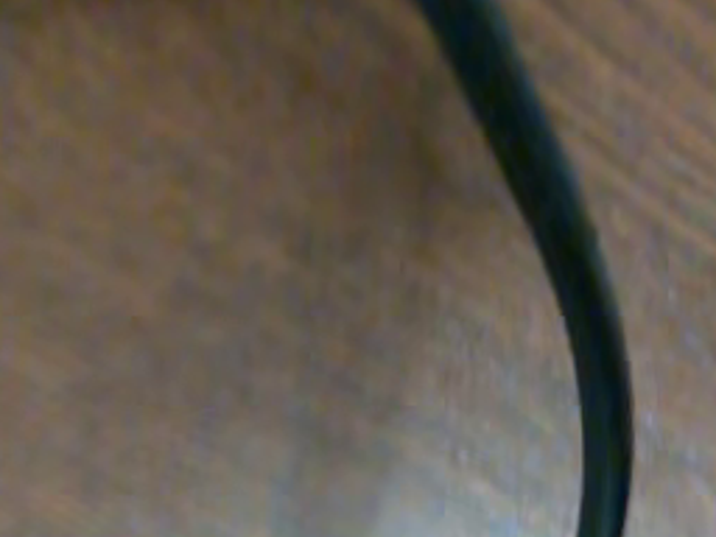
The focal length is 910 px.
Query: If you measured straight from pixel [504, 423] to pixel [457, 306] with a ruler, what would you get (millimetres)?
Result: 19
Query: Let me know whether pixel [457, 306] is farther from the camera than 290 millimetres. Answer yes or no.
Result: no
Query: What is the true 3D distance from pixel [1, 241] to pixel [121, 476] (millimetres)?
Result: 34
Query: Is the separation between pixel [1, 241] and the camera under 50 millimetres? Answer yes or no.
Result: no
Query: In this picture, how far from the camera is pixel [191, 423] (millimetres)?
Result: 118
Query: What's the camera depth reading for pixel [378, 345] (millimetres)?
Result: 121
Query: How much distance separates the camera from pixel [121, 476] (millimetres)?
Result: 118
